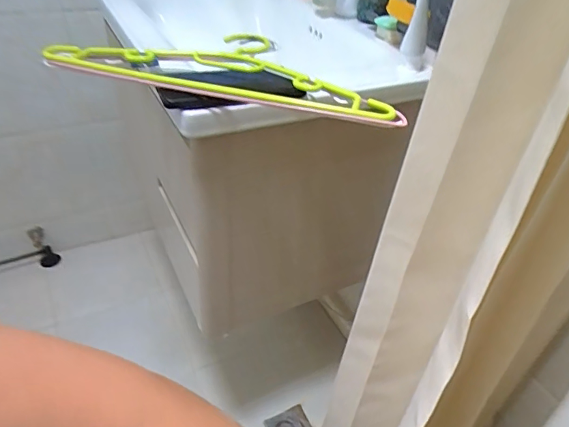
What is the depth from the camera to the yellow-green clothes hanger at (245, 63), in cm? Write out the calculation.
Edge pixels: (42, 52), (404, 116)
Actual size parallel to the image plane ≈ 43.8 cm
Apparent size = √((404 - 42)² + (116 - 52)²) = 368 px
Focal length ≈ 450 px
Depth = focal length · actual size / apparent size = 450 · 43.8 / 368 = 53.6 cm
